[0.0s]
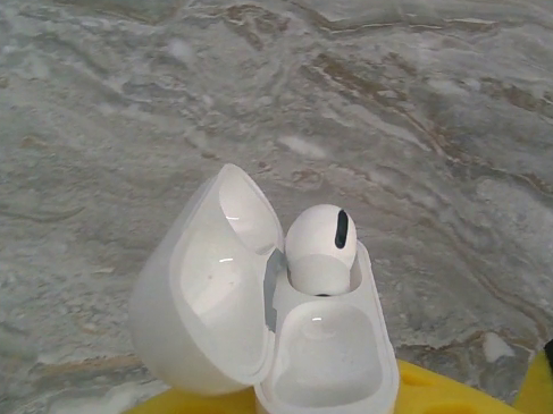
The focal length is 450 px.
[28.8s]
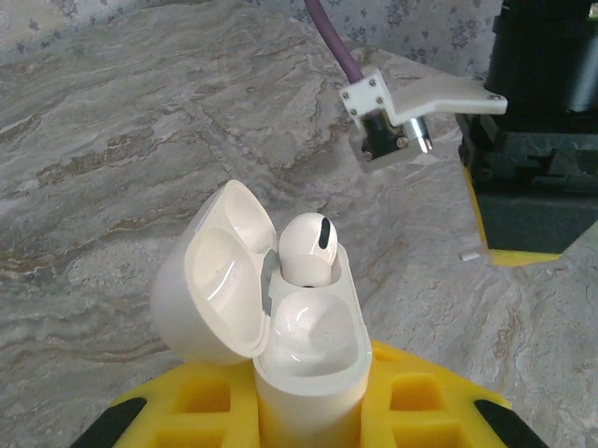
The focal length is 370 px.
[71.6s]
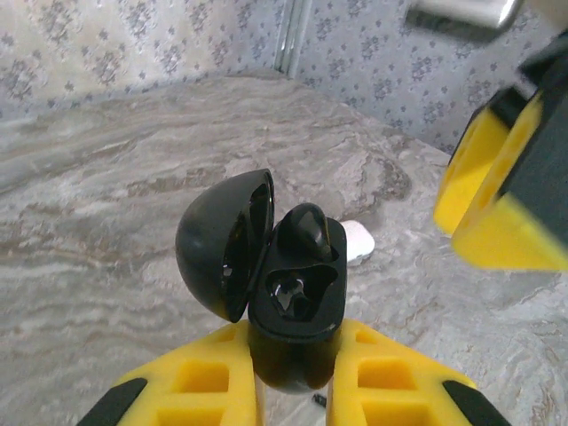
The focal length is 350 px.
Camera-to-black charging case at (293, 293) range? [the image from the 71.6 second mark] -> Estimated at 7.5 cm.
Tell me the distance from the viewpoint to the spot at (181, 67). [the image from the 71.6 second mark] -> Its depth is about 60.5 cm.
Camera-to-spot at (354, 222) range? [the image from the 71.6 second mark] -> Somewhere near 38.6 cm.
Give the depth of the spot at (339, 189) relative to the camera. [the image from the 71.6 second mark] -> It's 46.2 cm away.
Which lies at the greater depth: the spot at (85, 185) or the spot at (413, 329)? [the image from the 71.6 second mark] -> The spot at (85, 185) is deeper.
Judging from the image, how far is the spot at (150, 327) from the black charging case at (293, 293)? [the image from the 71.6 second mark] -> The distance is about 22.6 cm.
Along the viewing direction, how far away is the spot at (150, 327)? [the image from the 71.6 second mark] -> Looks like 26.4 cm.
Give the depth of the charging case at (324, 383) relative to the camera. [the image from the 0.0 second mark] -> Roughly 6.4 cm from the viewpoint.
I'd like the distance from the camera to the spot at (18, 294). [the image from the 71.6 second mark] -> It's about 26.0 cm away.
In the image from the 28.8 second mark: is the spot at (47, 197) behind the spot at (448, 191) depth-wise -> No.
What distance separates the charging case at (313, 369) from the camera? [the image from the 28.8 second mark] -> The camera is 6.0 cm from the charging case at (313, 369).
